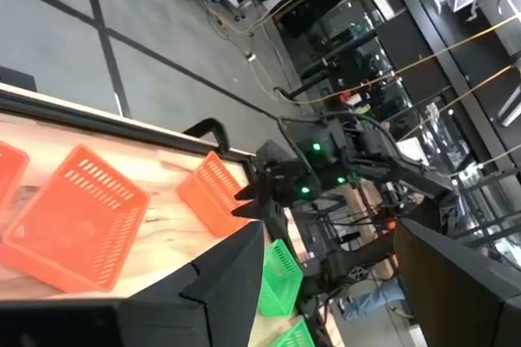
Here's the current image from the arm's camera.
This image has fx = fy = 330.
What's the z-distance of the green basket at (282, 272) from the camera? I need it in centimetres. Answer: 77.9 centimeters
What's the z-distance of the orange basket at (68, 238) from the camera? I need it in centimetres. Answer: 38.8 centimeters
Is the orange basket at (68, 238)'s width under 9 centimeters? (yes/no) Answer: no
